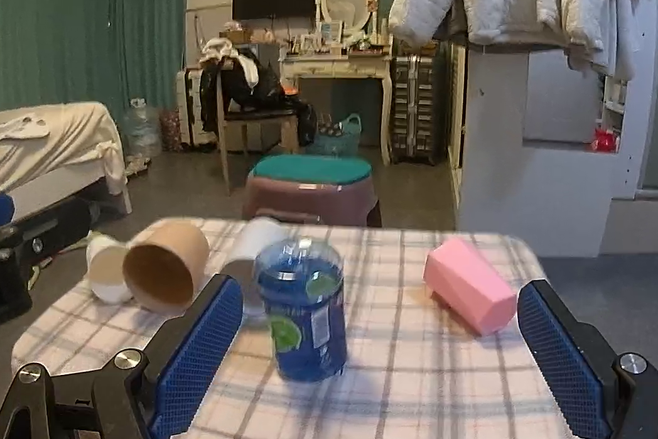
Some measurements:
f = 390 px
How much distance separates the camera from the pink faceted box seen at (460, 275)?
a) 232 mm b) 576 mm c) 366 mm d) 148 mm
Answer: c)
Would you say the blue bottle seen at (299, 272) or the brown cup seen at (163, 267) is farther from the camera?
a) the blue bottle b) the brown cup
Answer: b)
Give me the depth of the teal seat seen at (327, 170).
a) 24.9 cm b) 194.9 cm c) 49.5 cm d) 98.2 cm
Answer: d)
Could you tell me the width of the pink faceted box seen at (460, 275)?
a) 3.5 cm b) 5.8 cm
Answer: b)
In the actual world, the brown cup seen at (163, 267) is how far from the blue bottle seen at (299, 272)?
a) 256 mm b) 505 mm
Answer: a)
